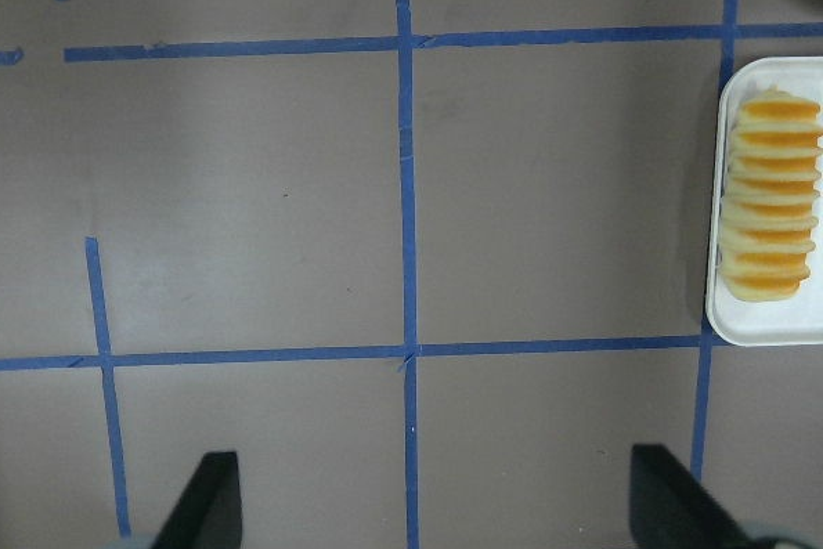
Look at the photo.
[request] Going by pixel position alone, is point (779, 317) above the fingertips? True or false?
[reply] true
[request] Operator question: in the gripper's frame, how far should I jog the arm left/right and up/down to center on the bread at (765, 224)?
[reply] 25.7 centimetres to the right, then 2.9 centimetres up
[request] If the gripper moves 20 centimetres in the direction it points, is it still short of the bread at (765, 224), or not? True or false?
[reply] true
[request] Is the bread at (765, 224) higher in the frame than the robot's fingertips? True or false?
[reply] true
